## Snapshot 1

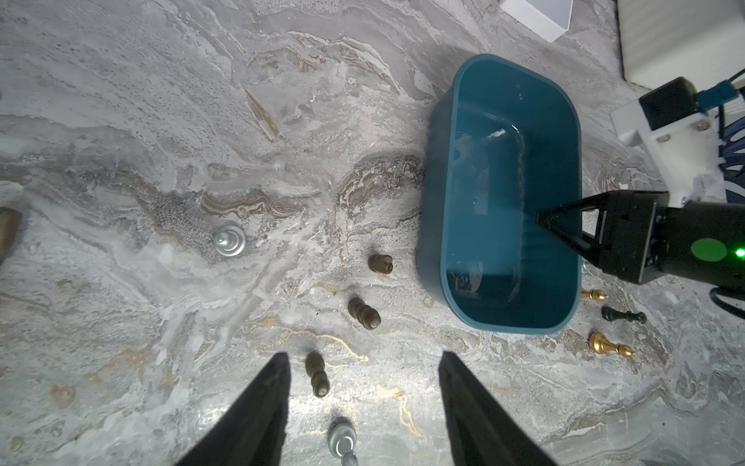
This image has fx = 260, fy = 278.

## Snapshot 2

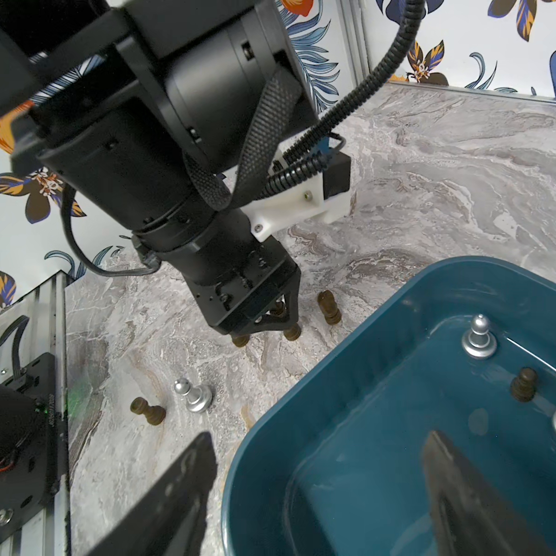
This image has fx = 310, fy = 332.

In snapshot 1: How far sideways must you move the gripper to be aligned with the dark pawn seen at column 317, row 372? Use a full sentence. The TCP must translate sideways to align with the dark pawn seen at column 317, row 372, by 40 mm to the left.
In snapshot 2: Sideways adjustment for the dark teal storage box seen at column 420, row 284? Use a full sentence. The lateral move that lines the hand up with the dark teal storage box seen at column 420, row 284 is 75 mm to the right.
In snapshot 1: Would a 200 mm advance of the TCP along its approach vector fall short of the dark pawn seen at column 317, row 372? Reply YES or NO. NO.
